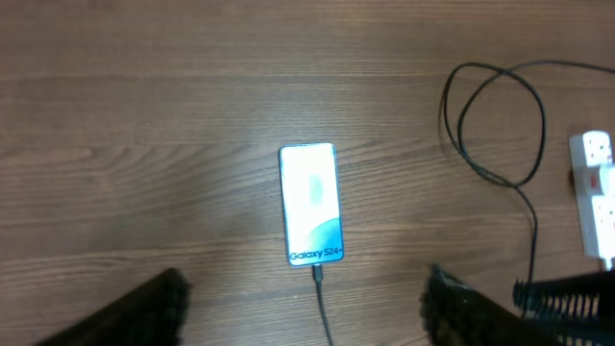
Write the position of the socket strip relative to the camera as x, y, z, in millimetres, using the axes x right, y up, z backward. (463, 48, -508)
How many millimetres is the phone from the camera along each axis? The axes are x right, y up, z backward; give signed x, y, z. (1, 9, -416)
